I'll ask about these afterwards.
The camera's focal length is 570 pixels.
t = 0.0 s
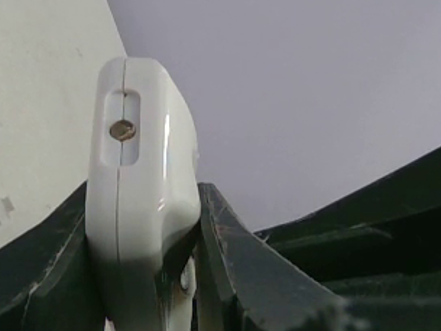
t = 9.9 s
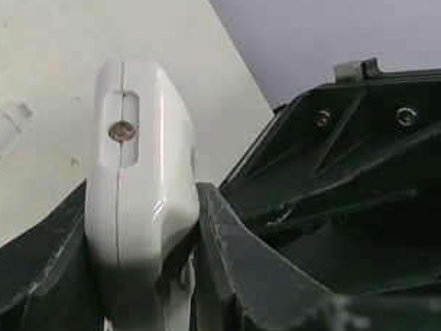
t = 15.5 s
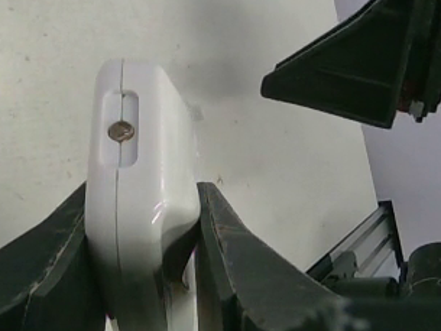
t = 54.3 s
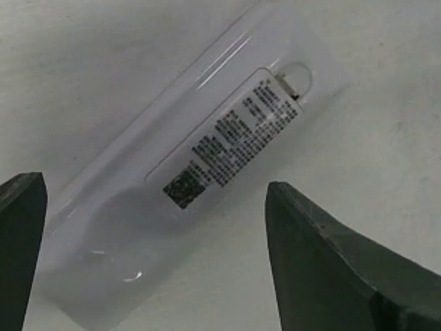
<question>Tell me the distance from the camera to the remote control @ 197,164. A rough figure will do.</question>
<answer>192 millimetres</answer>
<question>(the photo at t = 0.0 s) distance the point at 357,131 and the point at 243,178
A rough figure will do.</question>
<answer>176 millimetres</answer>
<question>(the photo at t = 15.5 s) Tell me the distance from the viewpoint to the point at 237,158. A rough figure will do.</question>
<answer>453 millimetres</answer>
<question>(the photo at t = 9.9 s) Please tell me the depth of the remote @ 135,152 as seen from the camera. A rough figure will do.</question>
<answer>105 millimetres</answer>
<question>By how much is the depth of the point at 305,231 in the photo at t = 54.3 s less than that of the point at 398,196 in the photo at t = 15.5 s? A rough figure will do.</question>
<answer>708 millimetres</answer>
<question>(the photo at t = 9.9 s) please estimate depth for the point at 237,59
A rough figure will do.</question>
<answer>773 millimetres</answer>
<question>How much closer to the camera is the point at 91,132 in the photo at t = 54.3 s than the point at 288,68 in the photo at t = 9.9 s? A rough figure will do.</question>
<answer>600 millimetres</answer>
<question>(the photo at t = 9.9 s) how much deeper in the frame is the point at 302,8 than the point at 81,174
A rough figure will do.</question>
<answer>343 millimetres</answer>
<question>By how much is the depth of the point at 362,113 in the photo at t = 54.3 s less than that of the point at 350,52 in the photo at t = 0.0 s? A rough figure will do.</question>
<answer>586 millimetres</answer>
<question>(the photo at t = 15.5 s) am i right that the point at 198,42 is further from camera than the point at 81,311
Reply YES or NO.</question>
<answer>YES</answer>
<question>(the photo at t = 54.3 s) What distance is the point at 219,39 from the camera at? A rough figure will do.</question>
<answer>199 millimetres</answer>
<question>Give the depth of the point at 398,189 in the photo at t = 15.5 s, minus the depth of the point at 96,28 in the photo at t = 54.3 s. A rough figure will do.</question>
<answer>625 millimetres</answer>
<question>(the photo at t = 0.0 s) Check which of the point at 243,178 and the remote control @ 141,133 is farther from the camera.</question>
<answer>The point at 243,178</answer>
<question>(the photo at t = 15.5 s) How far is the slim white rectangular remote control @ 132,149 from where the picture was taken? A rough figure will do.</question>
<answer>107 millimetres</answer>
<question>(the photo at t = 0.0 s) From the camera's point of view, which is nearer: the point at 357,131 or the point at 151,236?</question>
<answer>The point at 151,236</answer>
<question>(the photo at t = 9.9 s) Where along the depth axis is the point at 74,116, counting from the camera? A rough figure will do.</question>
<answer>439 millimetres</answer>
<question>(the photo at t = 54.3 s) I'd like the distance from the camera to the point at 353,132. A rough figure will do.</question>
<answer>228 millimetres</answer>
